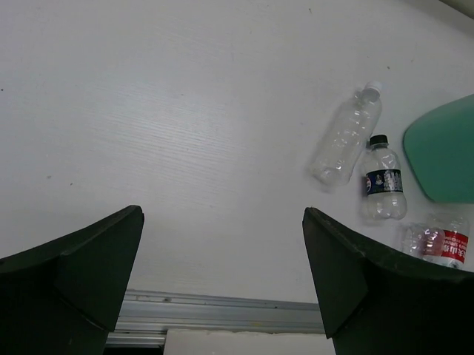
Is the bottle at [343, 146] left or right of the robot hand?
Right
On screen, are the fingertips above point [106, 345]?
Yes
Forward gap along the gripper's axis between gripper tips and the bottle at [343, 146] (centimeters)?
About 26.8 centimeters
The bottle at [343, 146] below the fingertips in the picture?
No
